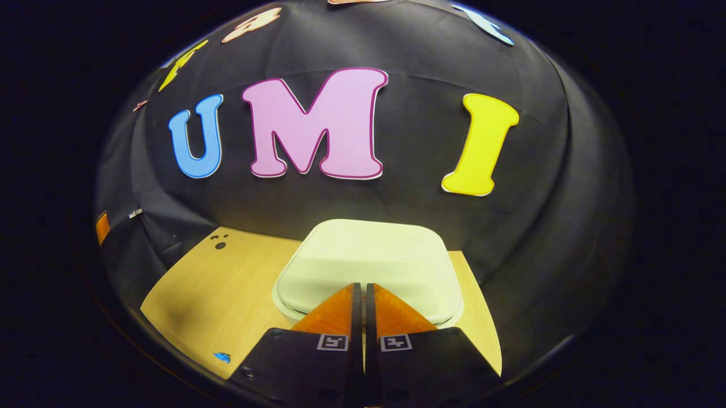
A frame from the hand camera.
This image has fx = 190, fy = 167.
Question: Is the distance from the camera to the spot at (x=215, y=224) greater than the distance to the spot at (x=463, y=266)? Yes or no?
Answer: yes

Question: Depth reading at the wooden table seen at (x=221, y=284) in cm?
Answer: 42.0 cm

Question: I want to know how far the spot at (x=400, y=273) is from the camera. Answer in cm.
Answer: 18.7 cm

Question: Range to the spot at (x=392, y=176) in cm?
Answer: 42.2 cm

Question: What's the as-the-crow-flies distance from the wooden table seen at (x=221, y=284) to the spot at (x=463, y=266) in cm?
Answer: 85.4 cm

